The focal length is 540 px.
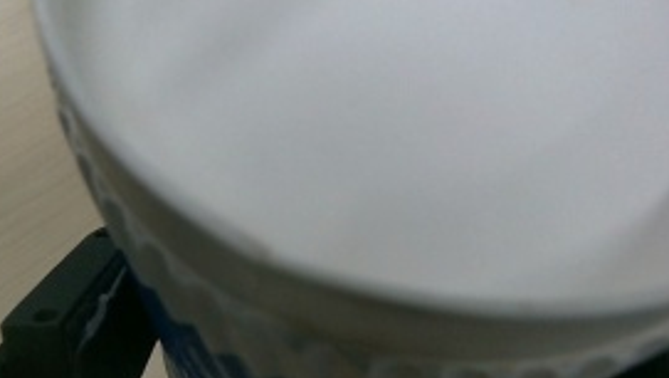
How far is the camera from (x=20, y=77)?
1.133ft

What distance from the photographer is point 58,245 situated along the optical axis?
0.29 metres

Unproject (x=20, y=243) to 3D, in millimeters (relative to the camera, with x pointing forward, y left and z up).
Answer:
(284, 175, -30)

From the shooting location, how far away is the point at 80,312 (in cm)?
6.8

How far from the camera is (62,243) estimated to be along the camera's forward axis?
0.950ft

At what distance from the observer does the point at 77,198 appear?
307 millimetres

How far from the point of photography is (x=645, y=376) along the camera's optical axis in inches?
2.84

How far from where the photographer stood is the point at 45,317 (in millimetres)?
67

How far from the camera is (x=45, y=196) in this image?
303 millimetres

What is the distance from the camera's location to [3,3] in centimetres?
37.8
